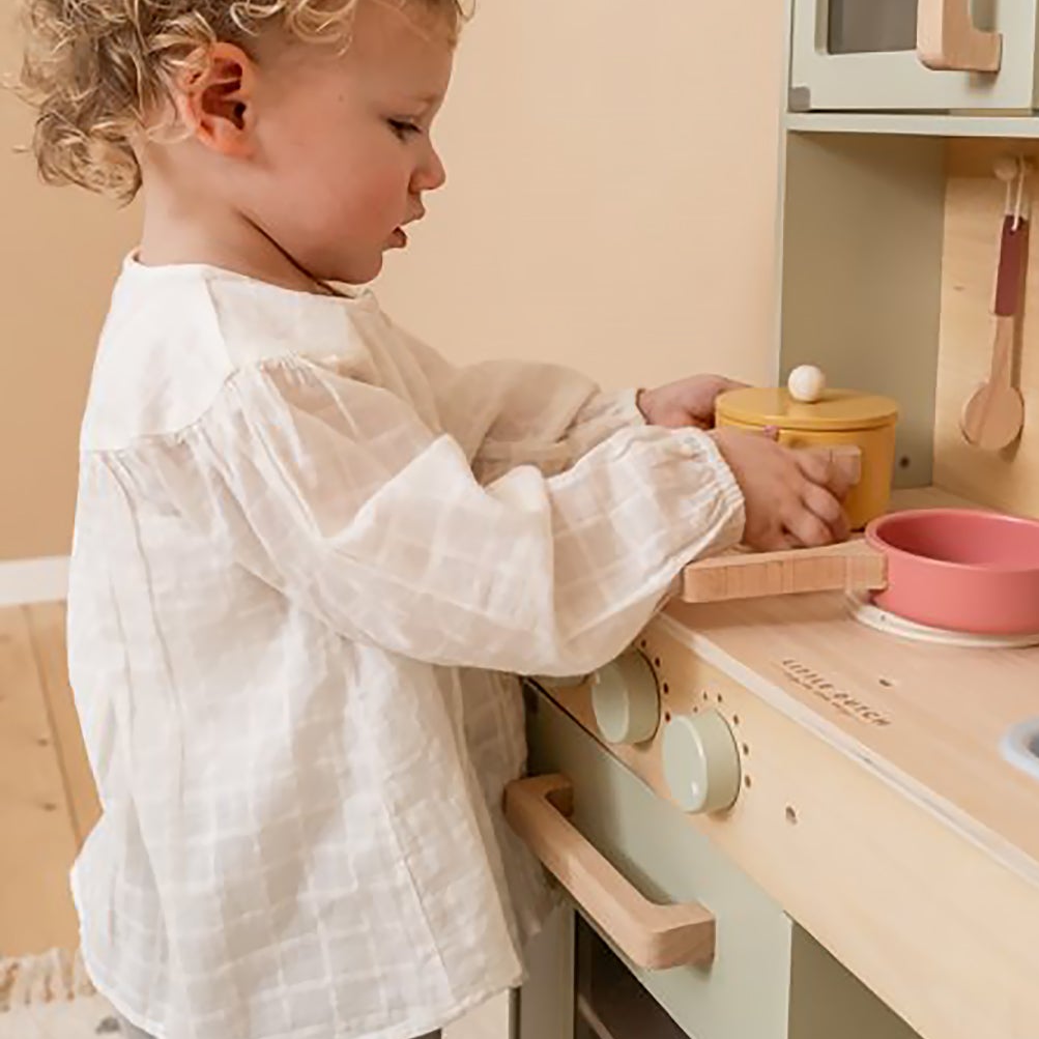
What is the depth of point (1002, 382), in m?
1.145
